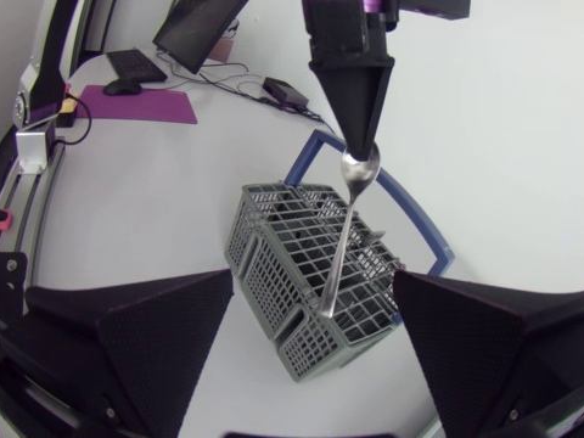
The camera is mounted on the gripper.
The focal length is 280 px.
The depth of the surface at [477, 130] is 0.603 m.
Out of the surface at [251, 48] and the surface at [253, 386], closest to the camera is the surface at [253, 386].
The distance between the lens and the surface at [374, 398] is 0.289 m.
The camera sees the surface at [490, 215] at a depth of 0.594 m.
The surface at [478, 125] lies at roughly 0.598 m from the camera.
